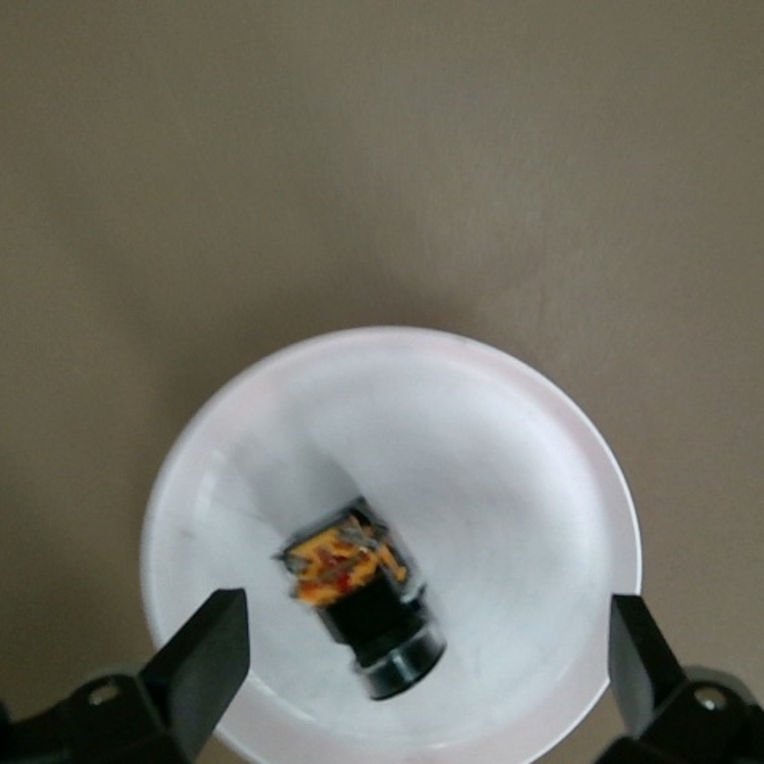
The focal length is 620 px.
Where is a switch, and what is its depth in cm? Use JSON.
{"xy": [358, 597], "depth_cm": 21.7}
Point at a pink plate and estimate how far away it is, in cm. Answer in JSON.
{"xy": [487, 400], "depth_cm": 22.9}
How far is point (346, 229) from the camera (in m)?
0.230
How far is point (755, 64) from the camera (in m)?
0.229
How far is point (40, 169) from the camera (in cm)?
22.4
